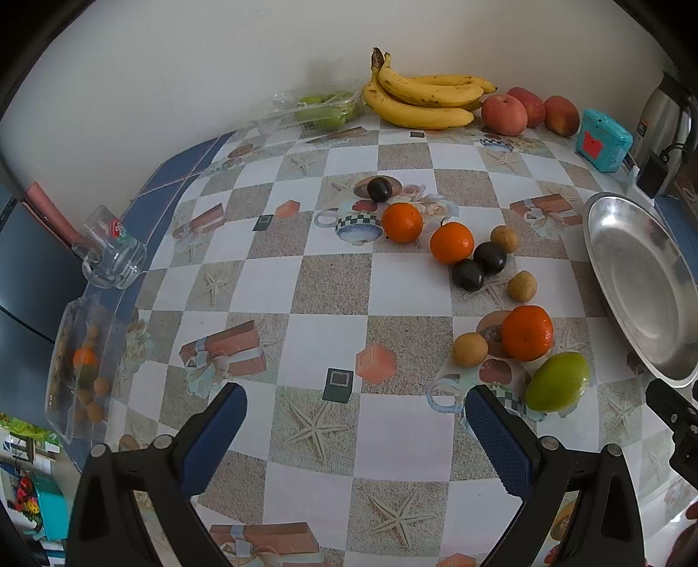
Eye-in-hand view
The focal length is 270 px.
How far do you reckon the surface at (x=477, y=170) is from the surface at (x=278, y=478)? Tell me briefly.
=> The distance is about 37.0 centimetres.
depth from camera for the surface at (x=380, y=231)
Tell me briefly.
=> Somewhere near 25.1 centimetres.
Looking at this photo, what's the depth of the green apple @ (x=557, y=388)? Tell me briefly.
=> About 13.3 centimetres from the camera.
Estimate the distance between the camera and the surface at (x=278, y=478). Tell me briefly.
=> Somewhere near 16.6 centimetres.
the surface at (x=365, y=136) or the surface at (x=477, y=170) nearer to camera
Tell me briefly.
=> The closer one is the surface at (x=477, y=170).
